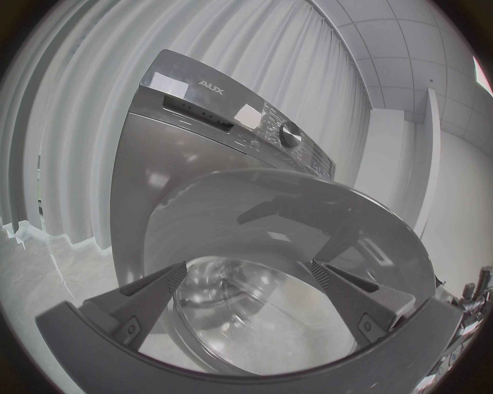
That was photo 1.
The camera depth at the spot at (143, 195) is 0.185 m.
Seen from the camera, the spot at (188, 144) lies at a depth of 0.193 m.
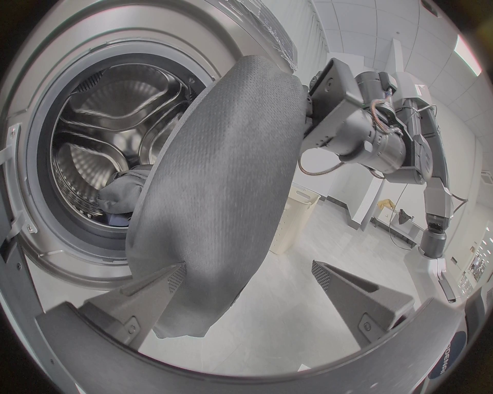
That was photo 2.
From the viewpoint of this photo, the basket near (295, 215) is 0.605 m away.
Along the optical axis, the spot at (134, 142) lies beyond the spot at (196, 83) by 0.148 m.
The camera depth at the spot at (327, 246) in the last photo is 0.902 m.
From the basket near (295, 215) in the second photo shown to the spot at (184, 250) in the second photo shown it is 0.588 m.
